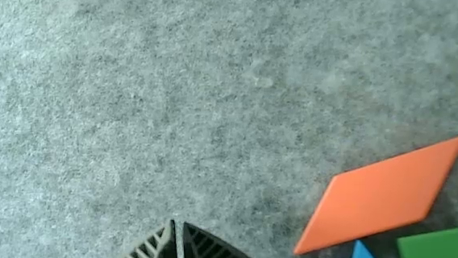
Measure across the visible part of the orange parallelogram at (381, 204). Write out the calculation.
True size ≈ 2.5 cm
Edges: (369, 165), (390, 229)
Size in the image = √((390 − 369)² + (229 − 165)²) = 67 px
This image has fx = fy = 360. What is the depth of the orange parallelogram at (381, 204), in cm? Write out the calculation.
Depth = focal length × true size / size in the image = 360 × 2.5 / 67 = 13.4 cm
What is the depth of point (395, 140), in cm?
15.0
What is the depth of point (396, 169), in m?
0.13
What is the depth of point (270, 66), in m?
0.17
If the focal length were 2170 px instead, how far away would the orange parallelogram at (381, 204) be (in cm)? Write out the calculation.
Depth = focal length × true size / size in the image = 2170 × 2.5 / 67 = 81.0 cm
